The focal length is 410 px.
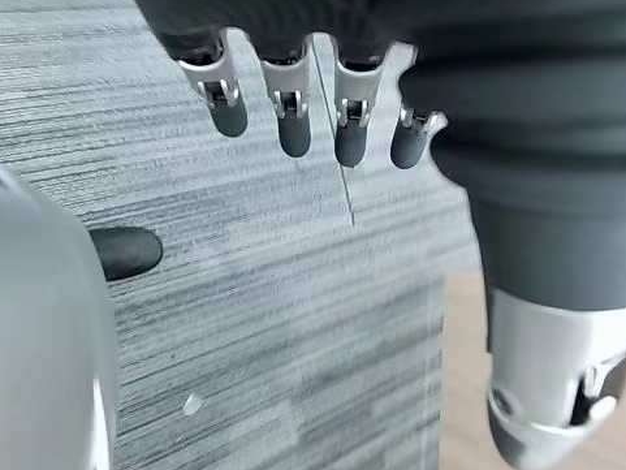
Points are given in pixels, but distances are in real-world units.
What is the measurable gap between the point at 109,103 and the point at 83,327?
48.4cm

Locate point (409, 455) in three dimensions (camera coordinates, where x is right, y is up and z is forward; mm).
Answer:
(180, -411, 733)

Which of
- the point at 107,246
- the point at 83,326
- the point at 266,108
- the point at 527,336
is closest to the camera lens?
the point at 527,336

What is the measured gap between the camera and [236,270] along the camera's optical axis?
2.025ft

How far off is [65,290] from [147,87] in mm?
498

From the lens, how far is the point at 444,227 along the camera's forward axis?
0.81 metres

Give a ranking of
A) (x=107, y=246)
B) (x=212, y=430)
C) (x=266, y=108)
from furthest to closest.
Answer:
(x=266, y=108) > (x=212, y=430) > (x=107, y=246)

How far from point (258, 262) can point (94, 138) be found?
0.27 m

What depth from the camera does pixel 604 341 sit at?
0.07 meters

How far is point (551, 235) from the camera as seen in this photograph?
6.5cm

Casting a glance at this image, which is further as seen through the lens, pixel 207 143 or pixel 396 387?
pixel 396 387

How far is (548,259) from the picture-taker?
0.07m

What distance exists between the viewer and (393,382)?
0.73 m

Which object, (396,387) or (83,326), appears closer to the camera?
(83,326)

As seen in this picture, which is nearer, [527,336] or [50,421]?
[527,336]

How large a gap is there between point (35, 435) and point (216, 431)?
50.2 cm

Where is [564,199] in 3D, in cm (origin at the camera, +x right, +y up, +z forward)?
(3.7, 0.5, 6.0)

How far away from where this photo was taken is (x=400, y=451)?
724 millimetres

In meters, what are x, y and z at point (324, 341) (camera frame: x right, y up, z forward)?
(0.020, -0.179, 0.672)

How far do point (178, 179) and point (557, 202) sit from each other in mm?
583

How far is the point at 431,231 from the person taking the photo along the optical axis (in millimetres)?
790

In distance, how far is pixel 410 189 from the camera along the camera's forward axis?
0.78m

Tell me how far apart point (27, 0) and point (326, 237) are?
1.642 feet
